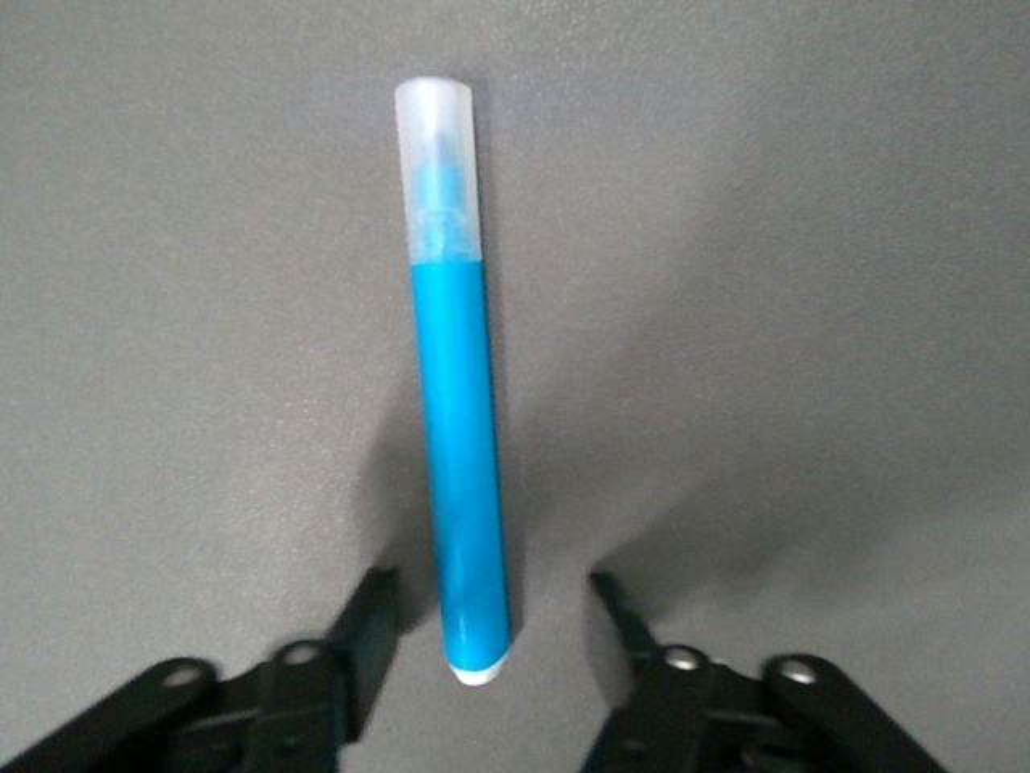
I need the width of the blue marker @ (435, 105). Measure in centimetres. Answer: approximately 1.4 cm
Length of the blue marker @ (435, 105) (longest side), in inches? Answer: approximately 5.1 in
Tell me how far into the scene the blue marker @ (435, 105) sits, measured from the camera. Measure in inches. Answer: approximately 4.7 in
